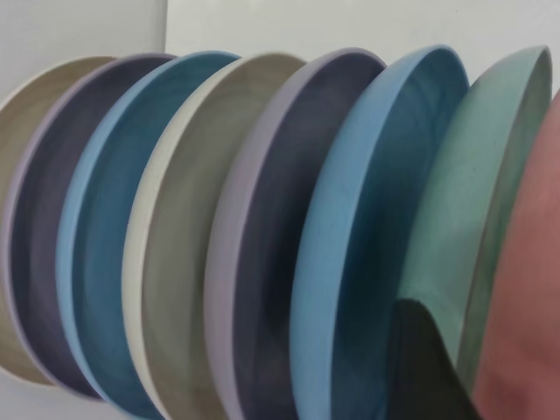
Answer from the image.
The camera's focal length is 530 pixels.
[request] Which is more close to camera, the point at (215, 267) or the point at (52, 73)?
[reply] Comparing the point at (215, 267) with the point at (52, 73), the nearer to the camera is the point at (215, 267).
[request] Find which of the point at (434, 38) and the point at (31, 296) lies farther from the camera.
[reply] Out of the point at (434, 38) and the point at (31, 296), the one further from the camera is the point at (434, 38).
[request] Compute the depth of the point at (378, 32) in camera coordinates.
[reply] As far as I can tell, the point at (378, 32) is 36.3 cm from the camera.
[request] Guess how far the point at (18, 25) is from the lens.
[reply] The point at (18, 25) is at a depth of 33.4 cm.
